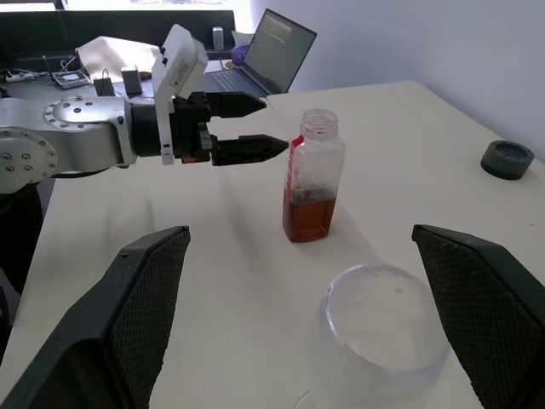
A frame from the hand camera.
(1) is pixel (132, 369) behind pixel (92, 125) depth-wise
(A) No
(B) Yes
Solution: (A) No
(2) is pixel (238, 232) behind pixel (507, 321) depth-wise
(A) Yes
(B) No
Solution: (A) Yes
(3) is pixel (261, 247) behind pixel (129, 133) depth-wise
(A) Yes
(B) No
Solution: (A) Yes
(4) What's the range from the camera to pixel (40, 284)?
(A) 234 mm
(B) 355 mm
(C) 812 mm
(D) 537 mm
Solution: (B) 355 mm
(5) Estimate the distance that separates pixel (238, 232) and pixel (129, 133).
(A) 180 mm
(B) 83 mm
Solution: (A) 180 mm
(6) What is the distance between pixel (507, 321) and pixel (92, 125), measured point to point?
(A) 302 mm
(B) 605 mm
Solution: (A) 302 mm
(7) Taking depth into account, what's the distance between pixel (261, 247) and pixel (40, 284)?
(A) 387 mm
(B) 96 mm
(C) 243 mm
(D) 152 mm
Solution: (C) 243 mm
